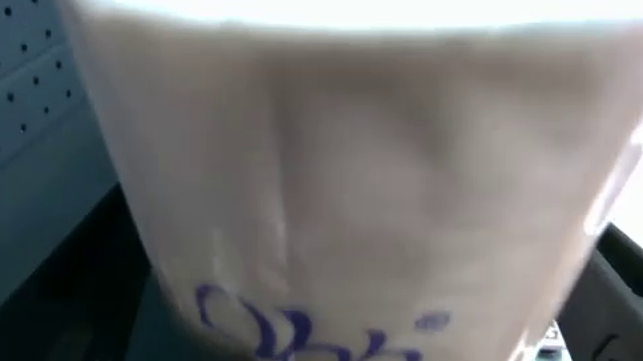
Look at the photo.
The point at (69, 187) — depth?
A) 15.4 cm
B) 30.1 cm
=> B)
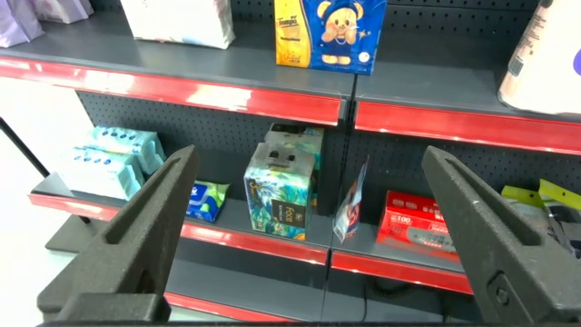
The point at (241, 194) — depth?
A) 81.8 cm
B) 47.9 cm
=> A)
